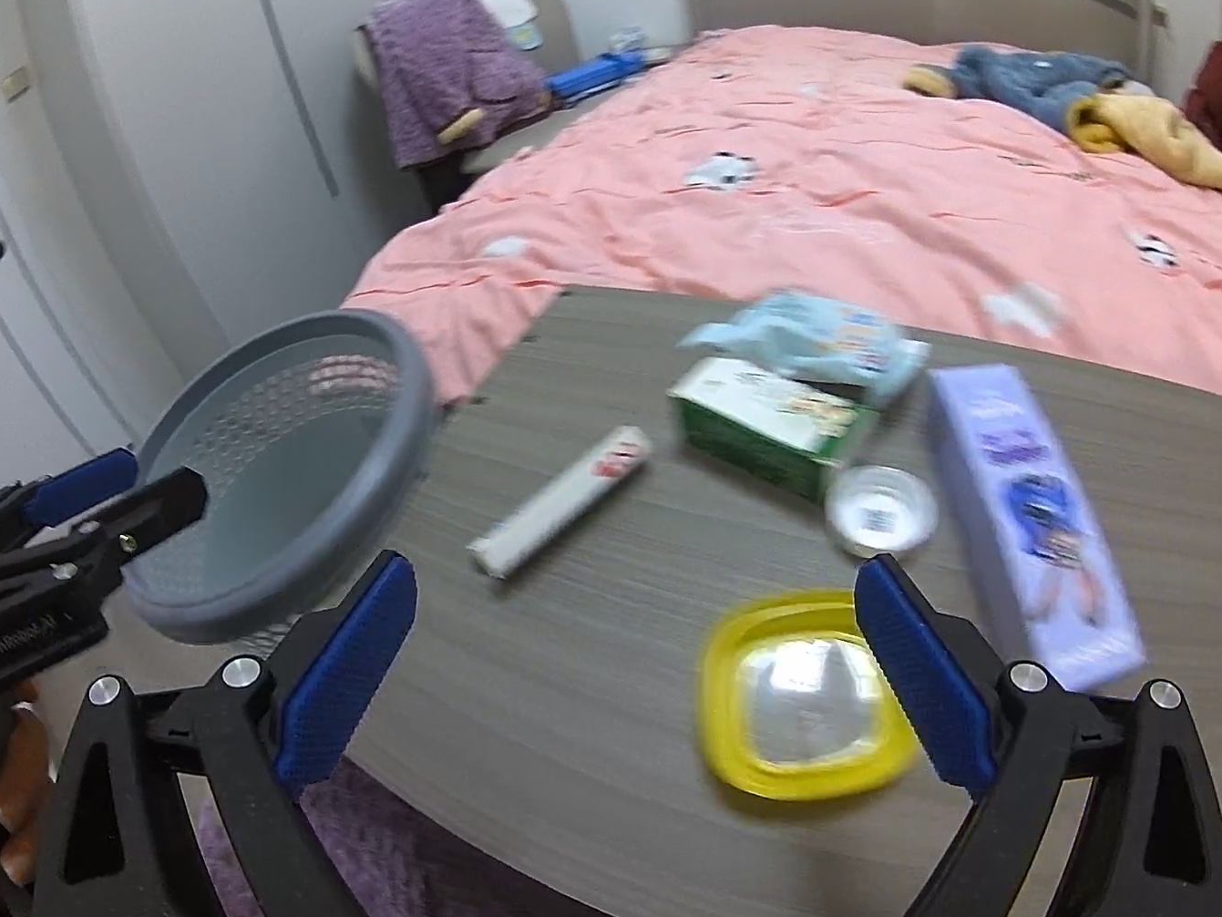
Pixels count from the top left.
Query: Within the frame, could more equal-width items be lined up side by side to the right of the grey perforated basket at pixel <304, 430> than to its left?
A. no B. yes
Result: B
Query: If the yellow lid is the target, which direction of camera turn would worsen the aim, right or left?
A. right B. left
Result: B
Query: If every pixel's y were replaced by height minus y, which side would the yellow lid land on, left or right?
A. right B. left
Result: A
